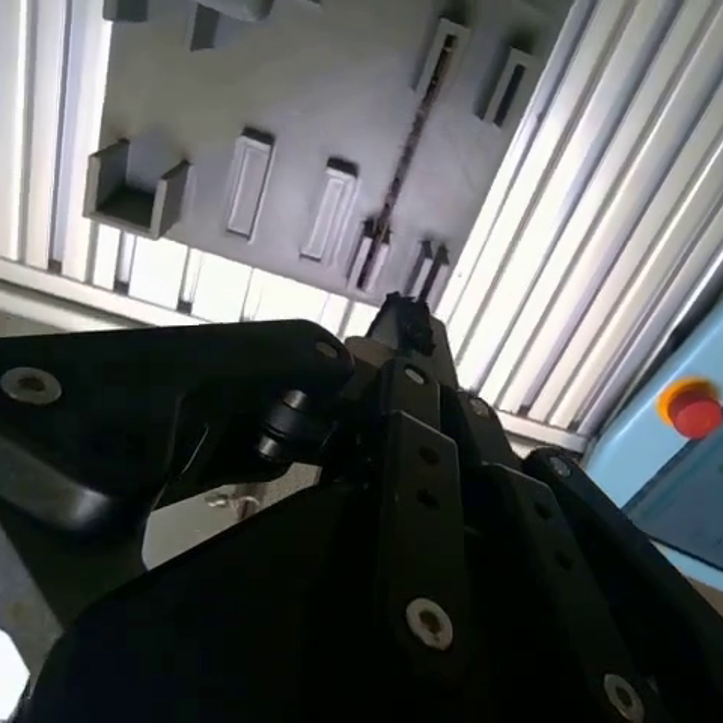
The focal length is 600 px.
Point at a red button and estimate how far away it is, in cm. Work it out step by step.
Pixel: (695, 410)
Endpoints: (675, 428), (714, 398)
Size in the image = √((714 - 675)² + (428 - 398)²) = 49 px
Physical size ≈ 2.9 cm
Distance = focal length · physical size / size in the image = 600 · 2.9 / 49 = 35.5 cm
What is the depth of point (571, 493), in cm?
10.7
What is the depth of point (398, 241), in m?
0.346
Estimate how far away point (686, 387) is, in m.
0.369
